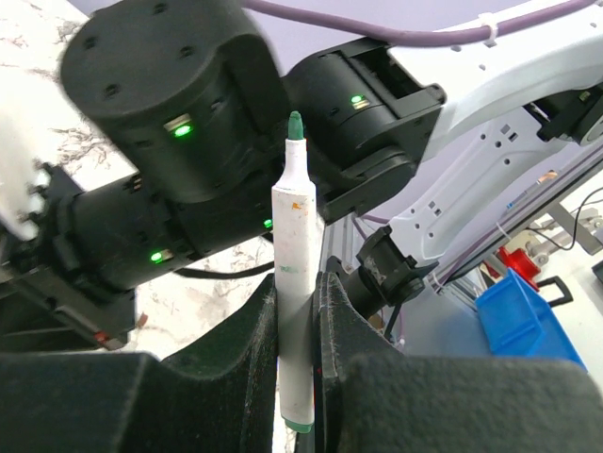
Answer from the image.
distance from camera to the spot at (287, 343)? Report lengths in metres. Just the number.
0.121
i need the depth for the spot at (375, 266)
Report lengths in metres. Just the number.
0.495
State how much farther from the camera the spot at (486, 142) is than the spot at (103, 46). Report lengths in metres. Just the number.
0.241
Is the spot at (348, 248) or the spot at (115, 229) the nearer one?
spot at (115, 229)
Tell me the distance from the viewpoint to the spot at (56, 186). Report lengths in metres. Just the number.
0.212
